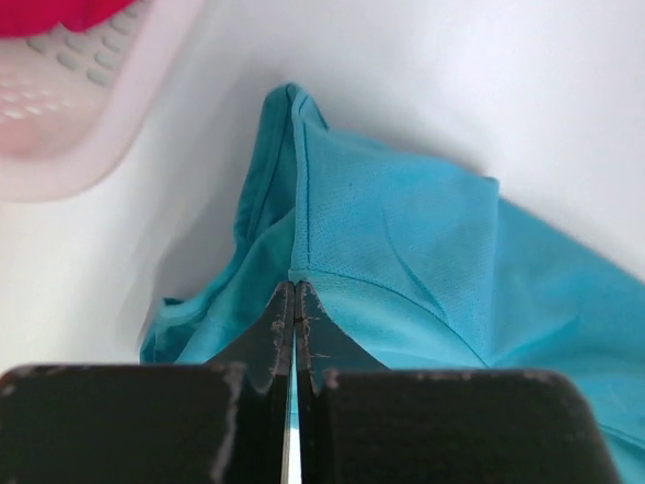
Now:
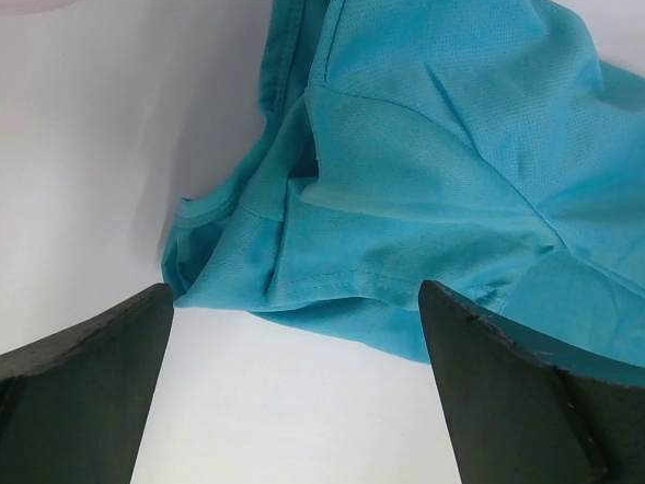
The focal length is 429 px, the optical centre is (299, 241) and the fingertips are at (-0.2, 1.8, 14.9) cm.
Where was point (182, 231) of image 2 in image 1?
[160, 327]
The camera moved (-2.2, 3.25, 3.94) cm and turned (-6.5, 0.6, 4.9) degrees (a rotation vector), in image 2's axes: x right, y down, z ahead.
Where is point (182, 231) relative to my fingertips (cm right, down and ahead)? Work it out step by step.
In image 1: (160, 327)
Lens distortion: small
Without the rotation = (160, 327) rotated by (6.5, -0.6, -4.9) degrees = (163, 289)
Parallax in y = 289 − 231 = 58 px
Pixels from centre = 289 − 241 = 48 px
Depth = (focal length × move down − pixels from centre × move ahead) / parallax = (429 × 3.25 − 48 × 3.94) / 58 = (1394.25 − 189.12) / 58 = 1205.13 / 58 = 20.8 cm
Right of the camera = (x − centre x) × depth / focal length = (182 − 299) × 20.8 / 429 = -5.7 cm
Down from the camera = (y − centre y) × depth / focal length = (231 − 241) × 20.8 / 429 = -0.5 cm
From the fingertips = (right, down, depth) − fingertips = (-5.7, -0.5, 20.8) − (-0.2, 1.8, 14.9) = (-5.5, -2.3, 5.9) cm
If I closed now, would that point be between the fingertips? no
